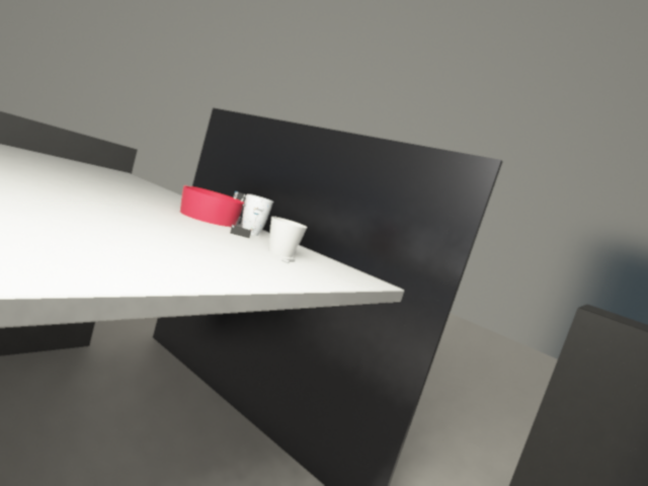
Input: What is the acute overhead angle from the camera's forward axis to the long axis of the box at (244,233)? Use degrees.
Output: 75°.
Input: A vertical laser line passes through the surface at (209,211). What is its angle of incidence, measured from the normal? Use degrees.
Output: 84°.
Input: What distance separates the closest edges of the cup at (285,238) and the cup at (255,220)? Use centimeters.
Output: 12.7 centimeters.
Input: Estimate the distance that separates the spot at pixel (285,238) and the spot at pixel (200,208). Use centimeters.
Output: 29.0 centimeters.
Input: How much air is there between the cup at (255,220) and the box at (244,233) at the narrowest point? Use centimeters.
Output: 4.0 centimeters.
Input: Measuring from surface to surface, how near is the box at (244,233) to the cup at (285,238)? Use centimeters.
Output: 8.5 centimeters.
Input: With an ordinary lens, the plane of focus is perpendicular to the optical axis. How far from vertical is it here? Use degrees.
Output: 7°.
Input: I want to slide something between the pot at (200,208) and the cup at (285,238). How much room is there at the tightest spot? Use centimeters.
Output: 18.6 centimeters.
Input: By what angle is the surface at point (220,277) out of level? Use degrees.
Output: 0°.
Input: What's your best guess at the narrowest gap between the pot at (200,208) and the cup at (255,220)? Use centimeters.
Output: 1.4 centimeters.
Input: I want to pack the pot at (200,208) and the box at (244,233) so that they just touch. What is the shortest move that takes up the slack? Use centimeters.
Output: 6.2 centimeters.
